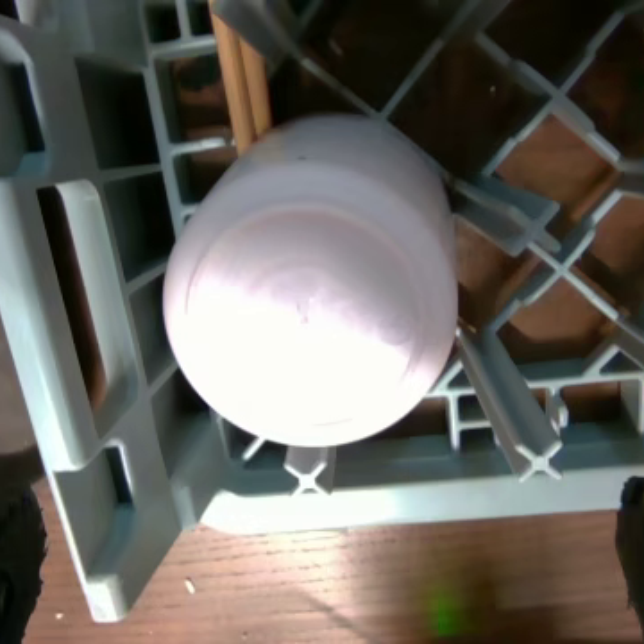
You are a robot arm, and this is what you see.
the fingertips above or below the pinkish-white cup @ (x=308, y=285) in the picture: below
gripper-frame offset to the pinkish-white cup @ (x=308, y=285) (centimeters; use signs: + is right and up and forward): -0.2, 3.3, 2.7
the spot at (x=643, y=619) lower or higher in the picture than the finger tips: lower
